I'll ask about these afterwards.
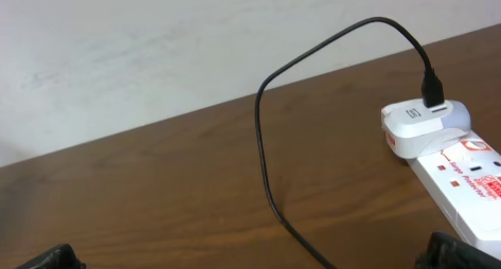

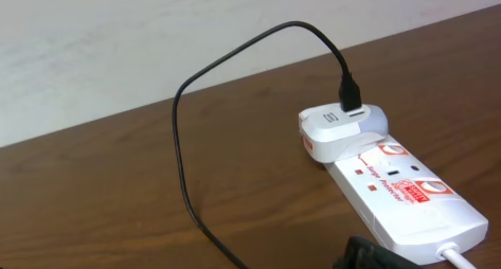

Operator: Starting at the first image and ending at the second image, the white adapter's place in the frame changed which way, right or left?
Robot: Left
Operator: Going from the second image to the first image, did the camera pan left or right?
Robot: Left
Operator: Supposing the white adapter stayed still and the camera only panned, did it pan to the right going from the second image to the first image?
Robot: No
